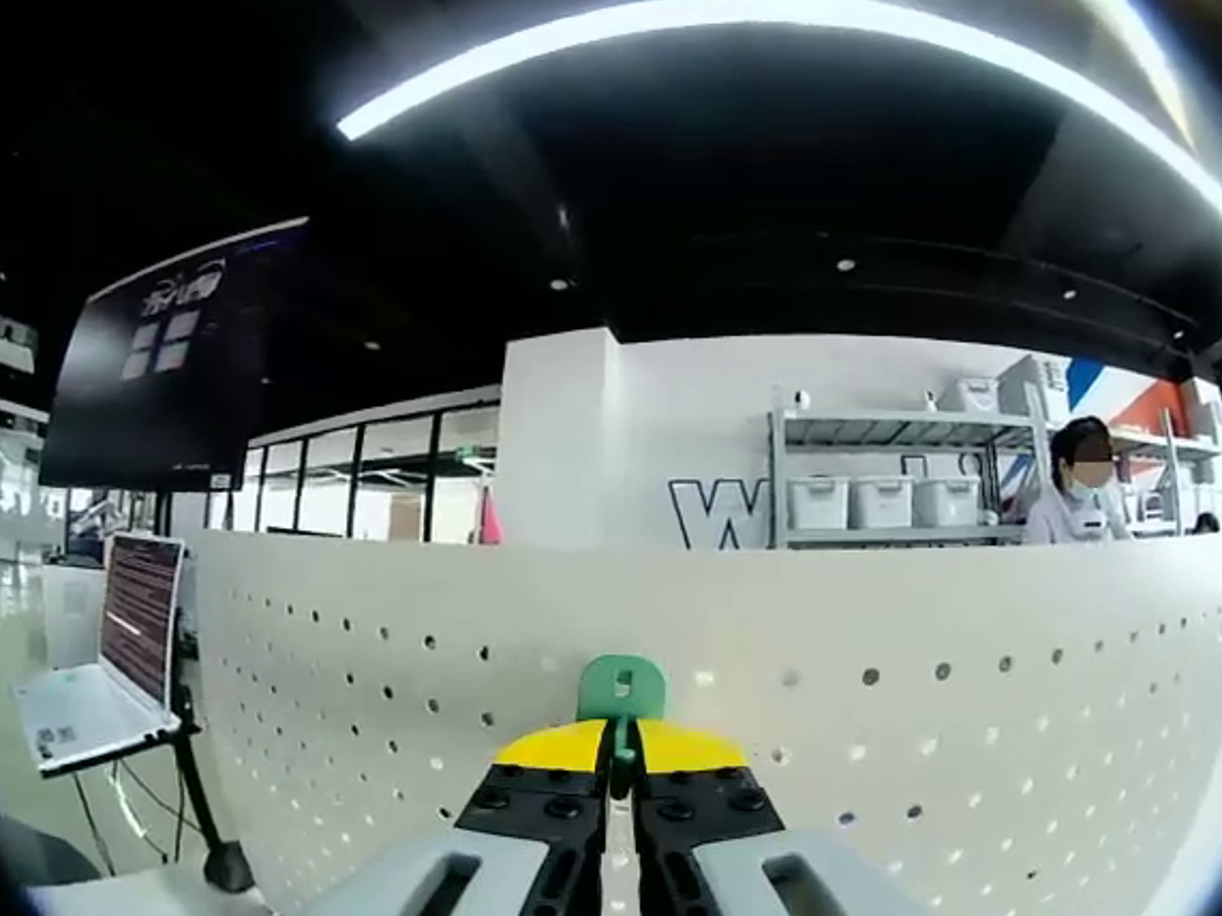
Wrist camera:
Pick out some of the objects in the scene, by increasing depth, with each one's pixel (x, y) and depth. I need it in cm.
white storage bin: [953, 501]; 170.5 cm
grey metal shelf: [917, 536]; 176.5 cm
white storage bin: [981, 397]; 177.9 cm
white storage bin: [874, 501]; 181.4 cm
white storage bin: [816, 504]; 188.1 cm
grey metal shelf: [835, 431]; 214.5 cm

